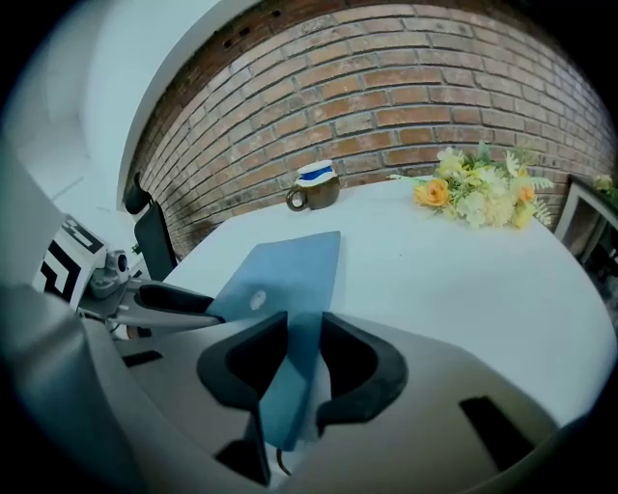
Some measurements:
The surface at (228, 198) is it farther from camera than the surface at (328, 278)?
Yes.
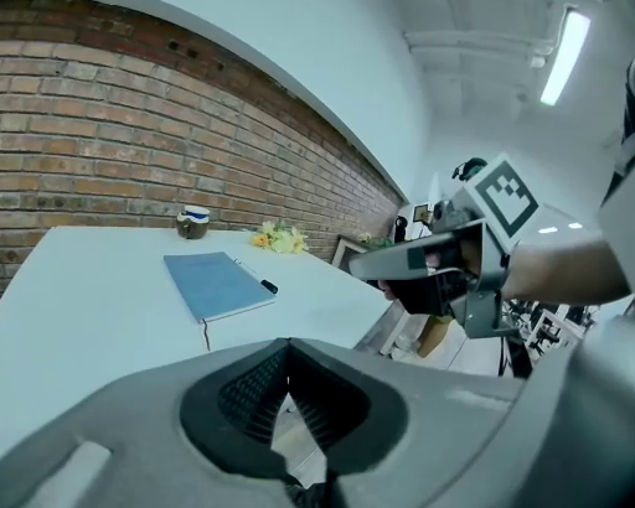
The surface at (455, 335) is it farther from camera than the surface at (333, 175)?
Yes.
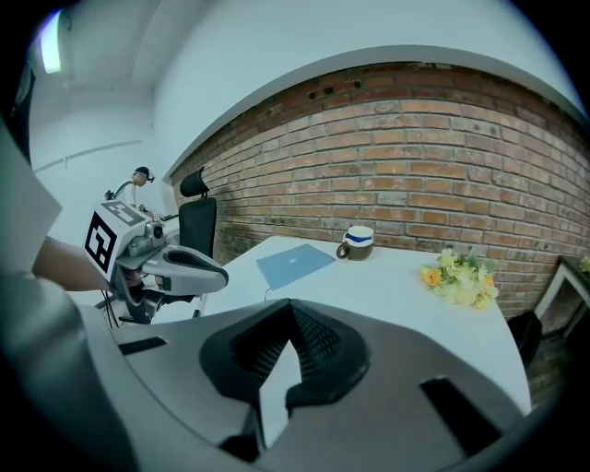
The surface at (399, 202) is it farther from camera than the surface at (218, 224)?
No.
